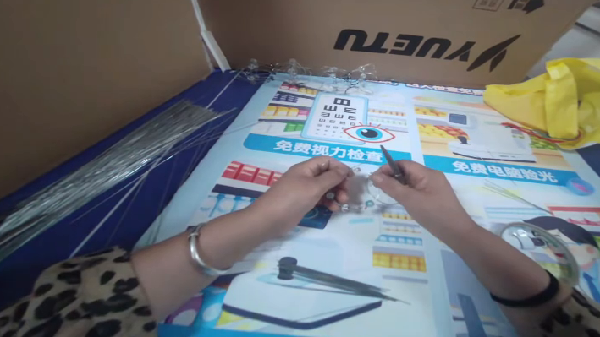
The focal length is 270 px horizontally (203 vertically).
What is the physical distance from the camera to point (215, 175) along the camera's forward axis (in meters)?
0.380

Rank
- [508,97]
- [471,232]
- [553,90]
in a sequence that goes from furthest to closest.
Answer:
[508,97], [553,90], [471,232]

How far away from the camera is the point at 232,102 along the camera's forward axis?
47.8cm

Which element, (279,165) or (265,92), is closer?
(279,165)

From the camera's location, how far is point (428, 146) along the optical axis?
1.340 ft

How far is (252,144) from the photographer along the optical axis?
414 mm

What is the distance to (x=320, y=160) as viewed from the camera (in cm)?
31.7

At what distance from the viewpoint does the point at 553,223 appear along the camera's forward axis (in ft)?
1.059

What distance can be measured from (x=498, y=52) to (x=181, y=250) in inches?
25.32

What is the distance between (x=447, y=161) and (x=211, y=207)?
1.080ft

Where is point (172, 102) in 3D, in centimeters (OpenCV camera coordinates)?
(-21.0, -14.9, 47.0)

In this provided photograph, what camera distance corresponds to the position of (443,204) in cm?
25.7

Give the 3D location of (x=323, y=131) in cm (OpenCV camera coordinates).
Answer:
(3.8, -8.1, 43.1)

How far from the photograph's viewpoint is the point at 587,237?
1.017ft

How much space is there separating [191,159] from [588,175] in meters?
0.602

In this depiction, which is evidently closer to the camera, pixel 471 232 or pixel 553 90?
pixel 471 232

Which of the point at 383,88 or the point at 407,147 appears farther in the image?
the point at 383,88

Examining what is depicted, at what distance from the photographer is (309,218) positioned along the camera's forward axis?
340 millimetres

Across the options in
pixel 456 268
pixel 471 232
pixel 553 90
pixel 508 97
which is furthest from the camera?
pixel 508 97

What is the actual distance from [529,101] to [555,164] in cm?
15.8

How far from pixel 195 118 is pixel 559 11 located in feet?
2.175

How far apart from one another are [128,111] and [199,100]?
0.330 feet

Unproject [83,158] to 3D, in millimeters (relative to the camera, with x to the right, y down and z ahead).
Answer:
(-262, -25, 393)
